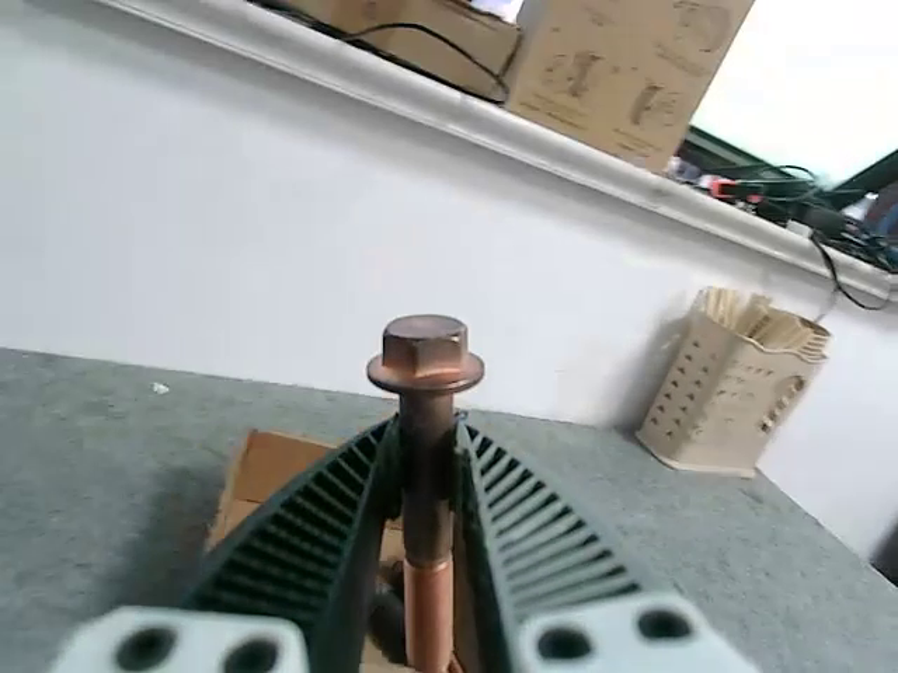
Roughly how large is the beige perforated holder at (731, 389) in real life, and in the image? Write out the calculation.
True size ≈ 18.9 cm
Opposite edges: (691, 468), (772, 310)
Apparent size = √((772 - 691)² + (468 - 310)²) = 178 px
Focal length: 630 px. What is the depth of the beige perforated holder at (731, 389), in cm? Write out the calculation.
Distance from the camera = focal length · true size / apparent size = 630 · 18.9 / 178 = 66.9 cm
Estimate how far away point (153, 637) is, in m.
0.07
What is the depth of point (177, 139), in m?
0.41
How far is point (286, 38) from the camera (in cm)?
39.1
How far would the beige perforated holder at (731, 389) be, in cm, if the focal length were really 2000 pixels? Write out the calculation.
Distance from the camera = focal length · true size / apparent size = 2000 · 18.9 / 178 = 212.4 cm
